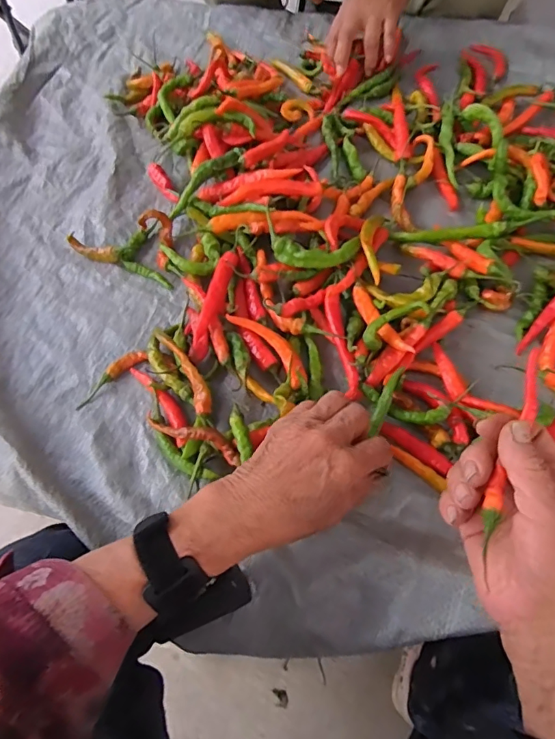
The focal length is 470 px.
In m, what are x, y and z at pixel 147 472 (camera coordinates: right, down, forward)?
(-0.109, 0.088, 0.398)

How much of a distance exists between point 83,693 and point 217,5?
909 mm

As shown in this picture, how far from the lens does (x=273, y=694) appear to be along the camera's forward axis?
67.5cm

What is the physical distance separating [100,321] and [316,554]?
0.311 metres

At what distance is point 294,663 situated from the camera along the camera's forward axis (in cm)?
68.9

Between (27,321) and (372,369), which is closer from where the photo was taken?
(372,369)

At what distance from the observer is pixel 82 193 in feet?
1.891

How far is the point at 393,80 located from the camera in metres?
0.635

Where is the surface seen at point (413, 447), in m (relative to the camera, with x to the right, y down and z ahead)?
(0.114, 0.065, 0.387)

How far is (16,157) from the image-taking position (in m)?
0.612

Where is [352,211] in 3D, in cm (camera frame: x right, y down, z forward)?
(8.4, -17.4, 52.1)

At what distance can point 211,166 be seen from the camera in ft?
1.689

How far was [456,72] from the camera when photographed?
67.3 cm

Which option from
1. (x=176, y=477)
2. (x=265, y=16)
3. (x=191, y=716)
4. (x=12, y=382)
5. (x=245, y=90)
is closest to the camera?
(x=176, y=477)

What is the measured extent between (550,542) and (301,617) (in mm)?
190

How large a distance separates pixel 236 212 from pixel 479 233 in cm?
24.8

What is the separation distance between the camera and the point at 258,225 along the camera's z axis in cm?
48.9

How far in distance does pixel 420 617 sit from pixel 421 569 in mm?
32

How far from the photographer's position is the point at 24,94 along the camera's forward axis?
2.169 ft

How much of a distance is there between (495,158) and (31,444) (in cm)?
54.5

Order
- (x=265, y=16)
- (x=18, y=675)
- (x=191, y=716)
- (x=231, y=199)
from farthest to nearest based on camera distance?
(x=265, y=16)
(x=191, y=716)
(x=231, y=199)
(x=18, y=675)

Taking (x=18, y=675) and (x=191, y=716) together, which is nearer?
(x=18, y=675)

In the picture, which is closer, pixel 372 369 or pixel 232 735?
pixel 372 369
